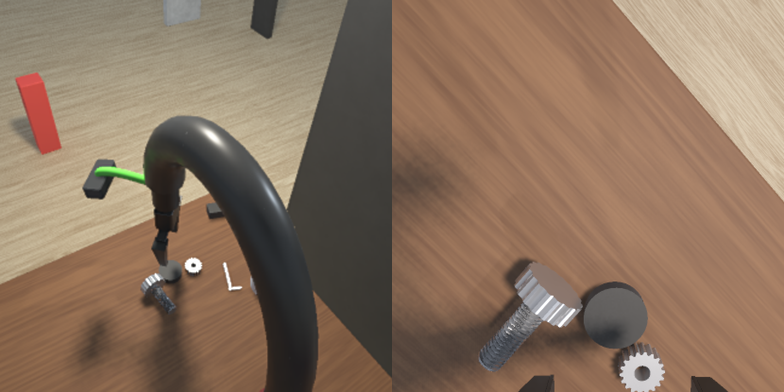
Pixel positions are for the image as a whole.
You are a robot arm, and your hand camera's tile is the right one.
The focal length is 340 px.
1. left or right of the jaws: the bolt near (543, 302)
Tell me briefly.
Left, judging by the image.
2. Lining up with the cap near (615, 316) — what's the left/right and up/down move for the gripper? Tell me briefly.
Move 0.001m left and 0.003m up.
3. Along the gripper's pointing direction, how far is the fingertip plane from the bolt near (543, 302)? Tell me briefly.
Approximately 0.048m.
